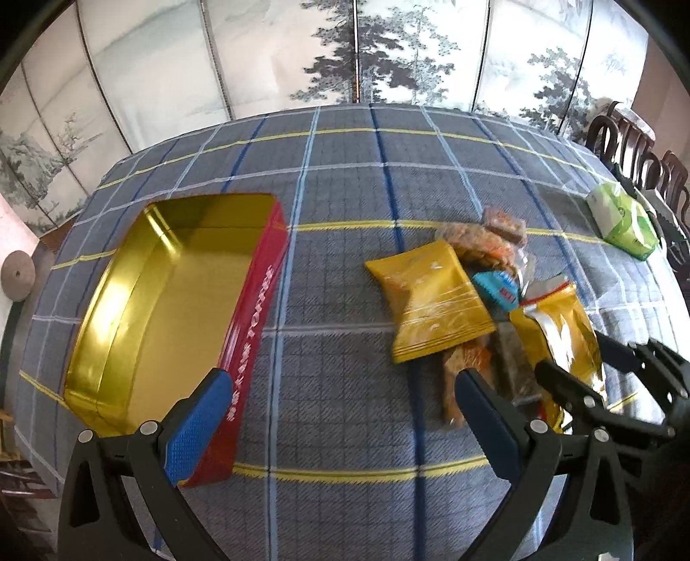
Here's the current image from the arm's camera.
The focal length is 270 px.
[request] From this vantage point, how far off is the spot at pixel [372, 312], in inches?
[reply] 8.2 in
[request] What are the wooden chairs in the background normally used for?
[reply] They are normally used for sitting on.
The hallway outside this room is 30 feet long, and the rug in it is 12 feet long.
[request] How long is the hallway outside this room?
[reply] The hallway outside this room is 30 feet long.
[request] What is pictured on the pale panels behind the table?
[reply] They show dark, leafy trees against a pale background.
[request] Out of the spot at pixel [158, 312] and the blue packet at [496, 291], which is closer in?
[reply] The blue packet at [496, 291]
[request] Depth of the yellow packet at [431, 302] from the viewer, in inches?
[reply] 6.9 in
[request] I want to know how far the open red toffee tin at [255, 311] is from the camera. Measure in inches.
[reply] 7.3 in
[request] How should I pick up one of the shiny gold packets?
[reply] Gently, without crushing it.
